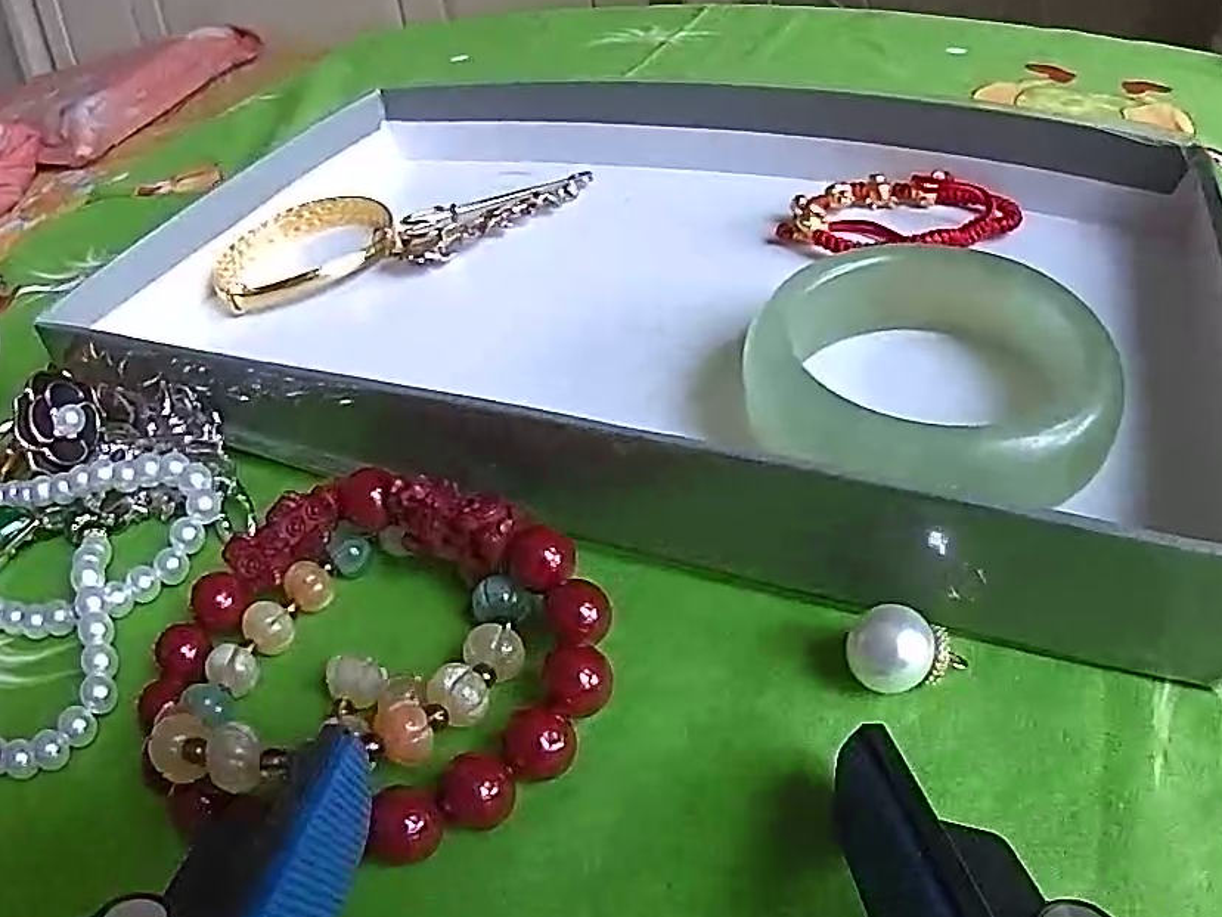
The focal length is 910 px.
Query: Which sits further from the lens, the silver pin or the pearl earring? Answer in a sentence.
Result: Out of the pearl earring and the silver pin, the one further from the camera is the silver pin.
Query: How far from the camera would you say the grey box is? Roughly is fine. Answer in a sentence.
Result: Along the camera's viewing axis, the grey box is 6 inches out.
